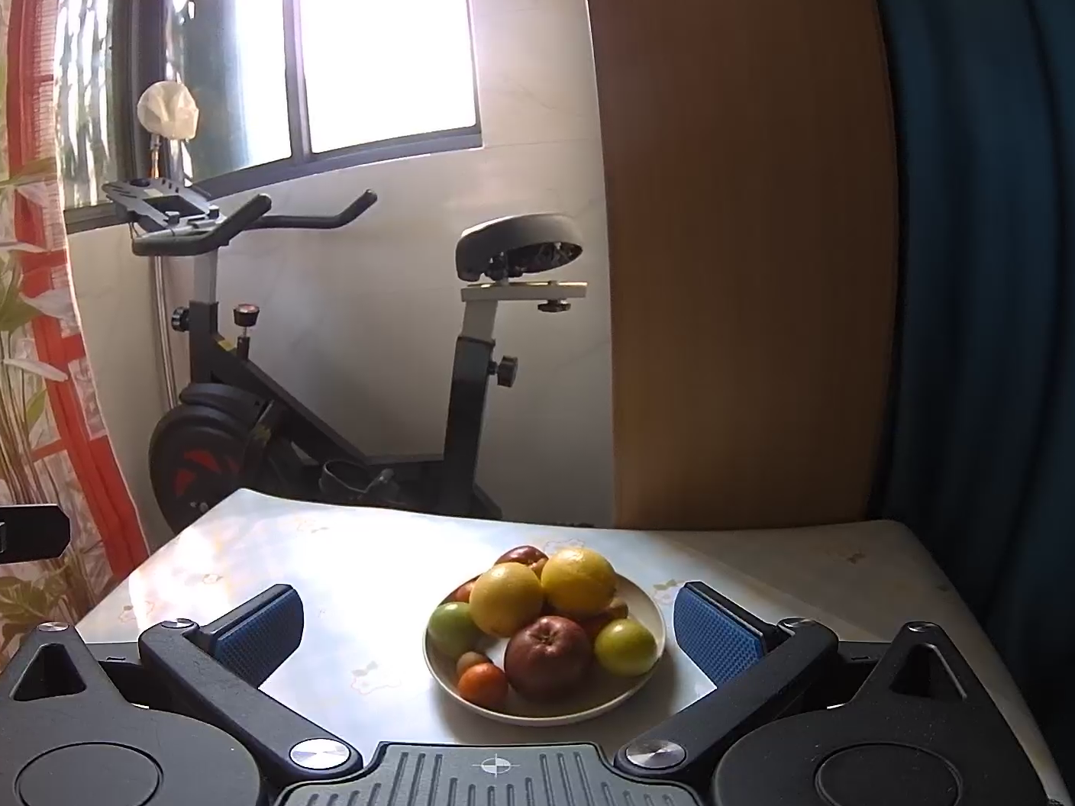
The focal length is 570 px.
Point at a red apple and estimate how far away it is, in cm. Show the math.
Pixel: (547, 659)
Edges: (509, 683), (586, 634)
Span in the image = √((586 − 509)² + (683 − 634)²) = 91 px
Actual span ≈ 6.5 cm
Distance = focal length × actual span ÷ span in the image = 570 × 6.5 ÷ 91 = 40.7 cm
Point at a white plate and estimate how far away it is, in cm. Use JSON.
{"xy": [602, 689], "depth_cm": 39.9}
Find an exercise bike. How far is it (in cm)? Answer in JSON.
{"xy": [237, 431], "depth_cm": 109.2}
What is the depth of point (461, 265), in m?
0.791
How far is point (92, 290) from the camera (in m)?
1.102
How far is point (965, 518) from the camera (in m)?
0.439
